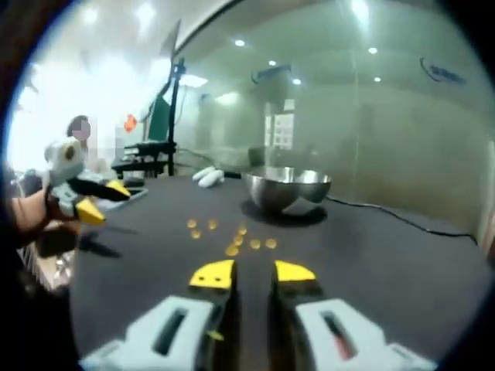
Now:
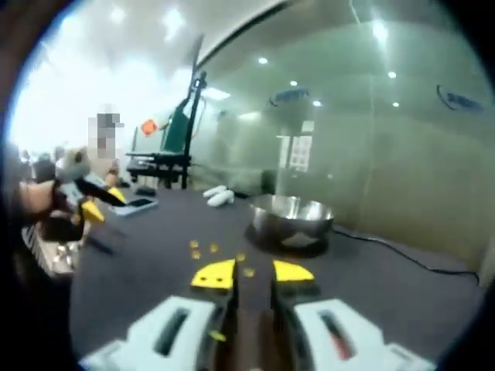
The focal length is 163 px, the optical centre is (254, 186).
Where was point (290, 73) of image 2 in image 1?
[268, 54]
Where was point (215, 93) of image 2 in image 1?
[193, 79]
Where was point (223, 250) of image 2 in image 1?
[222, 226]
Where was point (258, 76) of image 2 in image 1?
[236, 58]
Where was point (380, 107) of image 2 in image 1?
[362, 80]
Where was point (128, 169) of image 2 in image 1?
[112, 167]
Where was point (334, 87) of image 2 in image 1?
[316, 63]
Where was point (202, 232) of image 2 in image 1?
[197, 211]
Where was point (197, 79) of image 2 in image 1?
[176, 65]
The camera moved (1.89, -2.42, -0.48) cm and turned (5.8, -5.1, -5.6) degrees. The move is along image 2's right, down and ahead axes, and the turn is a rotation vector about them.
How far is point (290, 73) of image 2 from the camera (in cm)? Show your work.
In image 1: (268, 54)
Lens distortion: too large to triangulate
Depth by eye: about 67.5 cm
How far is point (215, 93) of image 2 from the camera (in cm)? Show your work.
In image 1: (193, 79)
Lens distortion: too large to triangulate
Depth by eye: about 128.7 cm
